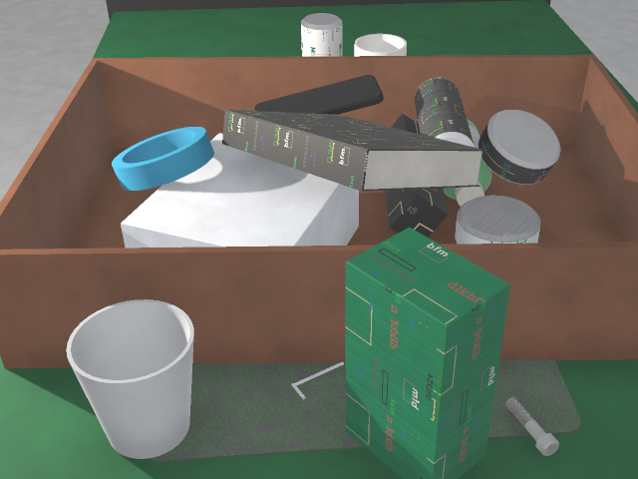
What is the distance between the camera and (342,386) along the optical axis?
2.169 ft

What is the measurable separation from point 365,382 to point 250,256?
0.136 m

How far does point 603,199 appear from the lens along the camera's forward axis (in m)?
0.892

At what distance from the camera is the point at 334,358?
2.241 feet

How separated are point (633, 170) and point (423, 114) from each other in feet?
0.747

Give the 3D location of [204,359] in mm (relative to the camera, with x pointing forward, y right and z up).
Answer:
(685, -98, -103)

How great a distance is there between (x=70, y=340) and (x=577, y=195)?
0.588 meters

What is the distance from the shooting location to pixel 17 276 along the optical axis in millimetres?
635

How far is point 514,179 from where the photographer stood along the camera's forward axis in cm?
84.4

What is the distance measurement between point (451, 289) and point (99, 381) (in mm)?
245

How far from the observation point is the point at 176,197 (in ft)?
2.459

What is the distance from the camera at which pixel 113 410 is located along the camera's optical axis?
0.564 metres

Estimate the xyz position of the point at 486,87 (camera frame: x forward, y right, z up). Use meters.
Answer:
(0.959, 0.205, 0.185)

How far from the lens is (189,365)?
0.582 meters

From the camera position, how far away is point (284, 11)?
1.443 m

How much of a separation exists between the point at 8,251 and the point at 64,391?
12.7cm

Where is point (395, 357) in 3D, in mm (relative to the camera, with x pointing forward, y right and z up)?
(526, 51, -79)

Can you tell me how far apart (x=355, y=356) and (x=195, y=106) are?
0.513m
